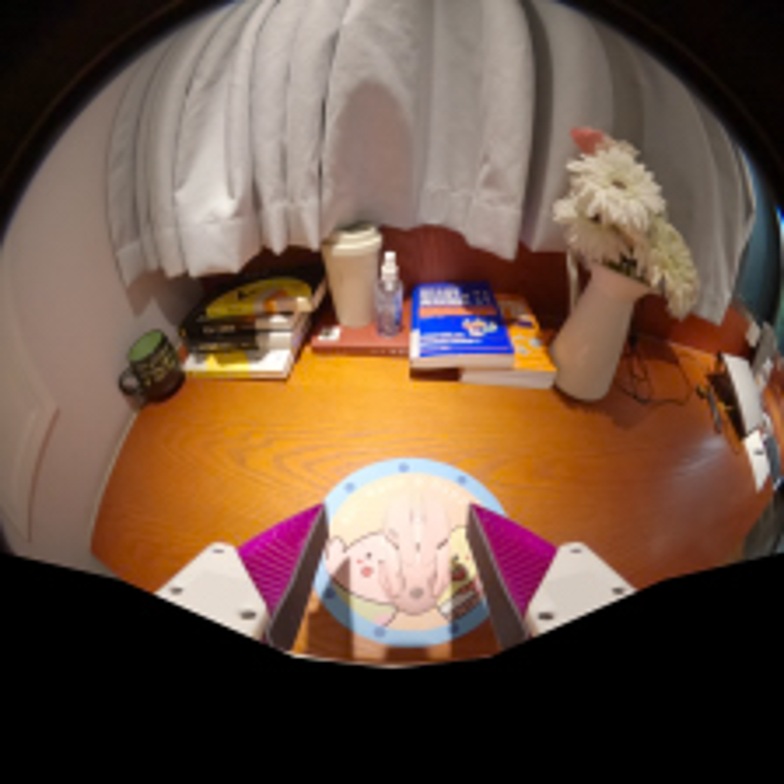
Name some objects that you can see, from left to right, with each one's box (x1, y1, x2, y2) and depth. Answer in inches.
1. dark green mug: [119, 329, 186, 406]; 14.9 in
2. yellow book: [182, 350, 294, 378]; 17.5 in
3. yellow book: [192, 266, 326, 322]; 18.0 in
4. red book: [312, 301, 410, 357]; 19.0 in
5. round cartoon placemat: [315, 458, 504, 648]; 9.2 in
6. clear spray bottle: [374, 252, 402, 336]; 16.3 in
7. blue book: [410, 280, 514, 368]; 18.0 in
8. yellow book: [462, 294, 556, 388]; 16.5 in
9. white flower vase: [550, 262, 654, 402]; 14.8 in
10. white flower: [553, 196, 630, 262]; 10.1 in
11. black cable: [616, 332, 693, 406]; 16.9 in

